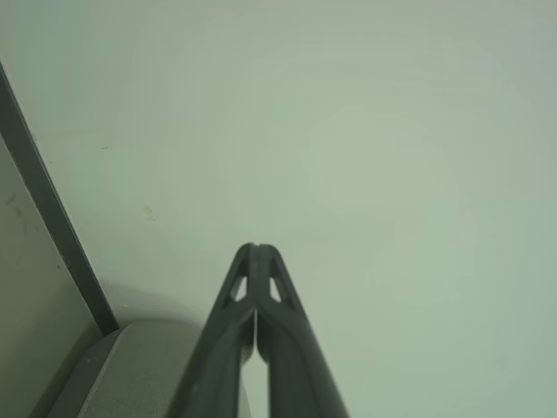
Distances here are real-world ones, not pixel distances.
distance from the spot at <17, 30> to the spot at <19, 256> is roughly 358 millimeters
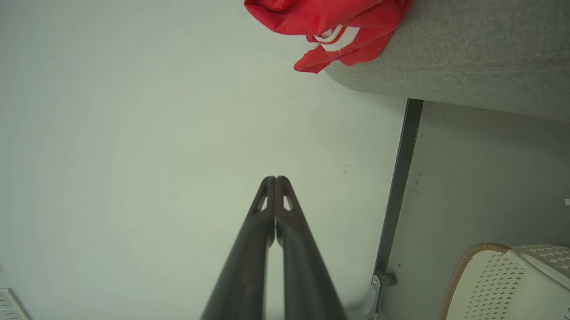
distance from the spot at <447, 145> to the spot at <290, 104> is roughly 406 millimeters
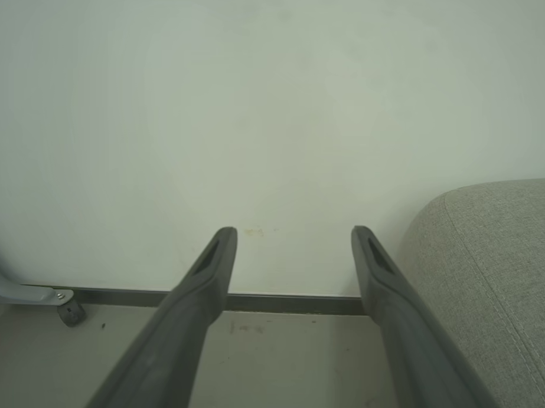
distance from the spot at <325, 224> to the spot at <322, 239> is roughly 30 millimeters
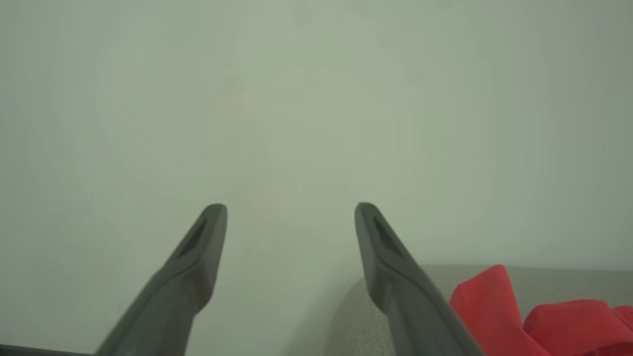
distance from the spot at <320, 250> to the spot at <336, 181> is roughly 115 millimeters
